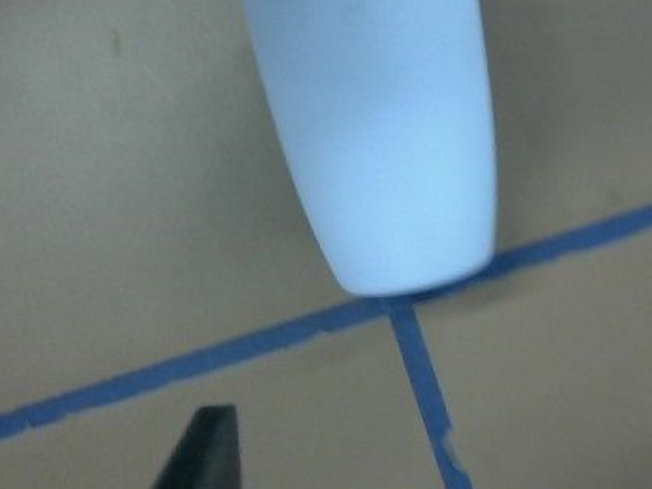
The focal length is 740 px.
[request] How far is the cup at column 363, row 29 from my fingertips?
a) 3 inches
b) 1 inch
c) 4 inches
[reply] c)
